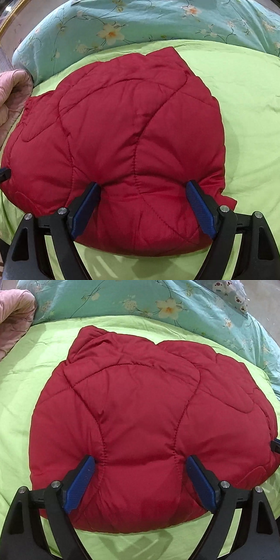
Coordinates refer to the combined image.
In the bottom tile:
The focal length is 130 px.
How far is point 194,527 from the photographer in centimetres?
12.4

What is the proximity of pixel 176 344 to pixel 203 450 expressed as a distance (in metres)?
0.201

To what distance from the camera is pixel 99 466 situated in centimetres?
10.3

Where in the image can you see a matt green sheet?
(6, 413)

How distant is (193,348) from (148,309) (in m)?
0.349

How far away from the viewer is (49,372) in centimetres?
23.2

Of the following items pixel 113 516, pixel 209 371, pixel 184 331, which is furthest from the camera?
pixel 184 331

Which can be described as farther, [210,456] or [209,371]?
[209,371]

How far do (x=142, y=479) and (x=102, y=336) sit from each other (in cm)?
19.5

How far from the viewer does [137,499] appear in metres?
0.089

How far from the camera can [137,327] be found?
0.407 meters

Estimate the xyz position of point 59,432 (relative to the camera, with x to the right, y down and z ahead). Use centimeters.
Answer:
(-7.2, 1.1, 10.2)

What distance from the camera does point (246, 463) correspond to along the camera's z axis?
0.100m

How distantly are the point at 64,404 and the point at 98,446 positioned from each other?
55mm

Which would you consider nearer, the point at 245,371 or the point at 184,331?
the point at 245,371

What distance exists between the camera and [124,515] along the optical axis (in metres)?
0.085

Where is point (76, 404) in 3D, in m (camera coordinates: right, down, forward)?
(-0.059, -0.015, 0.114)

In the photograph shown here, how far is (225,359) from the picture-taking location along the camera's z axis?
221 mm
